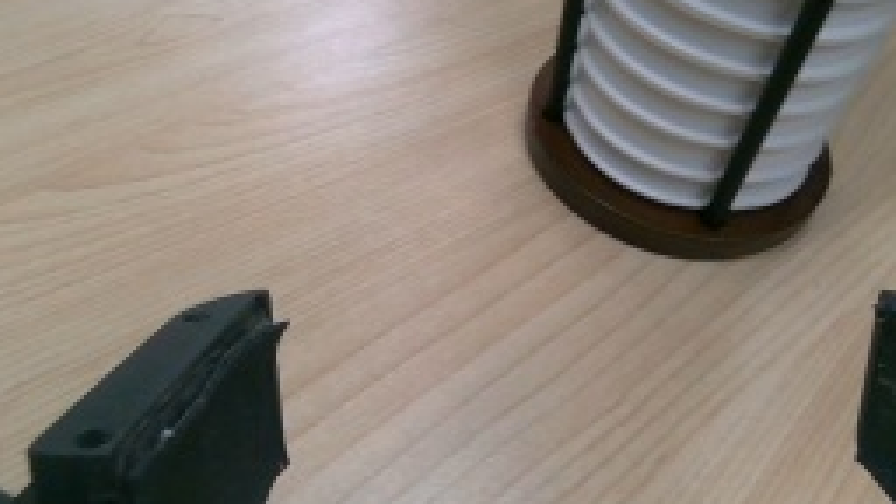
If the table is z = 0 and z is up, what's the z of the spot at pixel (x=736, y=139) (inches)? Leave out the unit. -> 1.6
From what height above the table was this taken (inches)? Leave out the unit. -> 6.9
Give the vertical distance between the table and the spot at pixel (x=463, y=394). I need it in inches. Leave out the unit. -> 0.0
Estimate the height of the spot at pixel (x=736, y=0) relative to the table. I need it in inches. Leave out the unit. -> 3.2
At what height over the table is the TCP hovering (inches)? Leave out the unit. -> 3.3
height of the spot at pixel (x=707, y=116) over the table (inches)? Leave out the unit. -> 1.8
